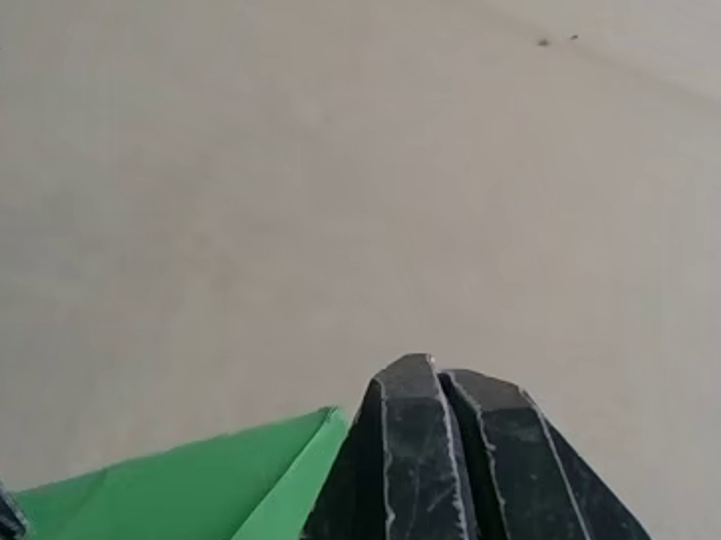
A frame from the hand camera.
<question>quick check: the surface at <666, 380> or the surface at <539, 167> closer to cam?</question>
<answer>The surface at <666, 380></answer>
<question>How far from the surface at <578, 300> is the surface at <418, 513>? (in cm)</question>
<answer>Roughly 9.6cm</answer>
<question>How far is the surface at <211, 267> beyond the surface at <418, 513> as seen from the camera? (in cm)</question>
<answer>Roughly 10.5cm</answer>
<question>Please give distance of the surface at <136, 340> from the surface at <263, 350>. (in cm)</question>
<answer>Roughly 2.7cm</answer>
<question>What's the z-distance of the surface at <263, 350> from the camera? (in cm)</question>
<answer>Roughly 15.3cm</answer>
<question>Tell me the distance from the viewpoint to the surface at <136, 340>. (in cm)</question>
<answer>Roughly 16.0cm</answer>
